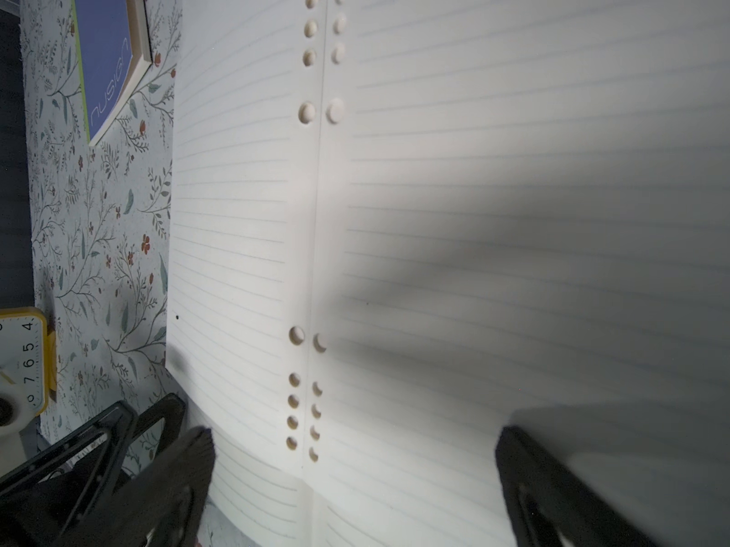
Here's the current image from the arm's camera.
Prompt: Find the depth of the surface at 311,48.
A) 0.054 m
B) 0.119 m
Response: B)

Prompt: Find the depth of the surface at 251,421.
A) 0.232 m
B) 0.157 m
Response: B)

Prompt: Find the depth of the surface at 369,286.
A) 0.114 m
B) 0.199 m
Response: A)

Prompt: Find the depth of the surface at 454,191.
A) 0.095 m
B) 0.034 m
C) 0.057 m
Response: A)

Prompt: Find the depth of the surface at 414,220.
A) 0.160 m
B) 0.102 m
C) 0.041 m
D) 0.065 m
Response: B)

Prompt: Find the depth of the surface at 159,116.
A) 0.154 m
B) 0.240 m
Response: B)

